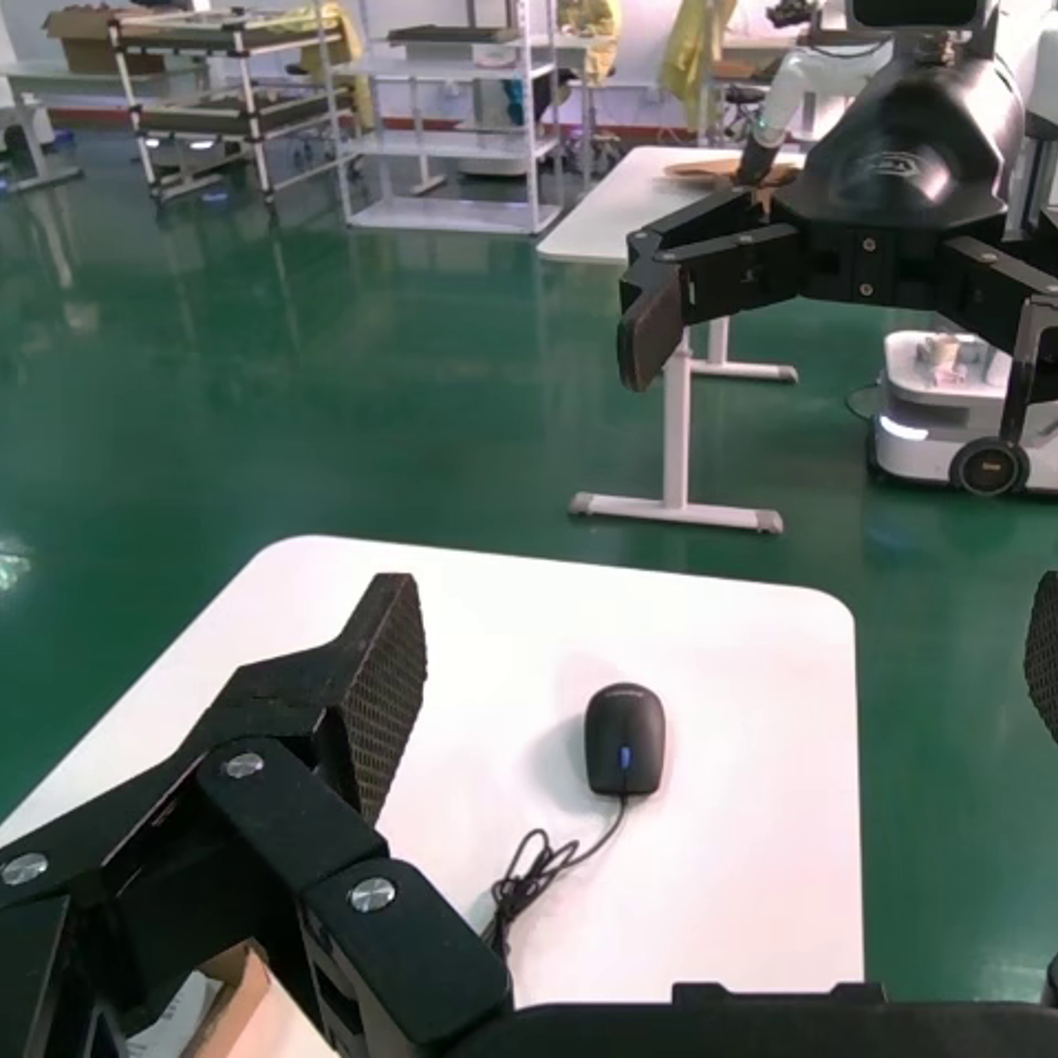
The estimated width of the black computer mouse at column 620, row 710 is 6 centimeters.
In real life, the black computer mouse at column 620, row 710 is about 8 centimeters long.
